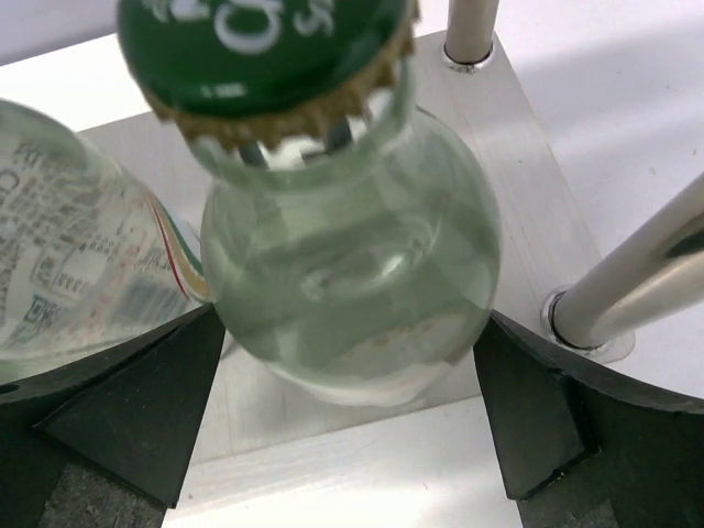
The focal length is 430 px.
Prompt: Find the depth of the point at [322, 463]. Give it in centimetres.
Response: 23.5 cm.

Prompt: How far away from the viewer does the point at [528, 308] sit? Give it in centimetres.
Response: 18.9 cm.

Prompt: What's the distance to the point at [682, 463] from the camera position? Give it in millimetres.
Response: 53 mm.

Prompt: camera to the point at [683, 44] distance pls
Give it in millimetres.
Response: 304 mm.

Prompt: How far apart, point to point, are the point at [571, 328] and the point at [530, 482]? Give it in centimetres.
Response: 9.2 cm.

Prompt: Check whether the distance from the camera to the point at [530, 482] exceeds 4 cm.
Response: Yes.

